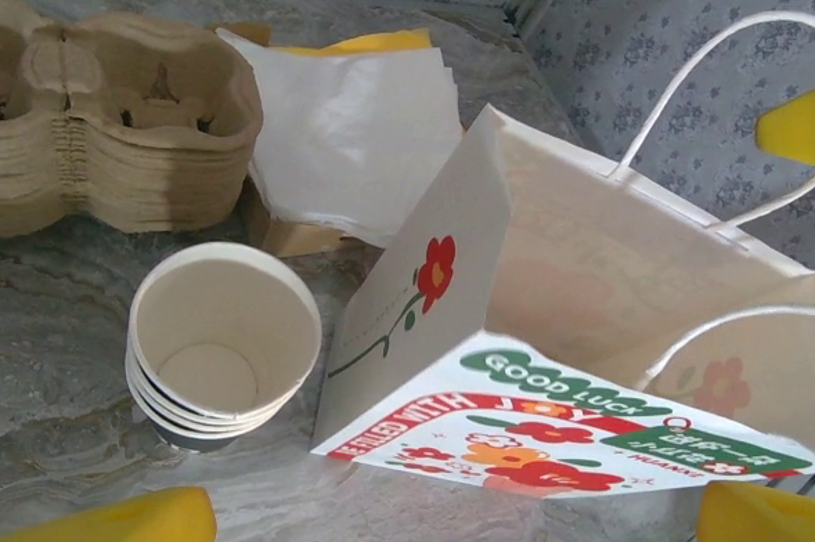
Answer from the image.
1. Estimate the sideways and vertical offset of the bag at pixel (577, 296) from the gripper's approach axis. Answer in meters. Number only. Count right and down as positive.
[0.081, 0.071]
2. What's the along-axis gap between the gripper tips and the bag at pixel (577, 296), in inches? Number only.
9.9
